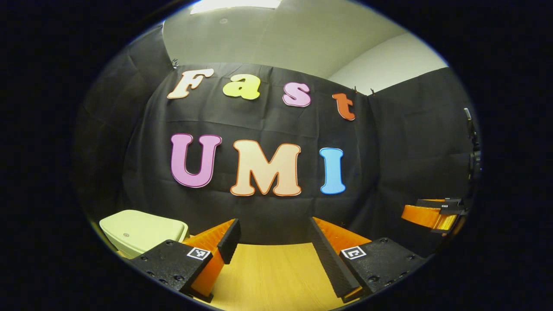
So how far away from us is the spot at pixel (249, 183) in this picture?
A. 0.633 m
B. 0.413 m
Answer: A
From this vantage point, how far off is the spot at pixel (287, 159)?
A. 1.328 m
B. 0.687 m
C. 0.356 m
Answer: B
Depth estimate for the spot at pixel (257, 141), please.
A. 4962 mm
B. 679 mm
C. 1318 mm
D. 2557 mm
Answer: B
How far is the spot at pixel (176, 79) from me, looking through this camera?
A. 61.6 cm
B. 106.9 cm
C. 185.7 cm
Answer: A
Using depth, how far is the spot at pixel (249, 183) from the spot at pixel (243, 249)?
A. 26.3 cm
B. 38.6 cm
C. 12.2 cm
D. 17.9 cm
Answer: B
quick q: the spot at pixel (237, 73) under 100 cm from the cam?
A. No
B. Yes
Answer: B
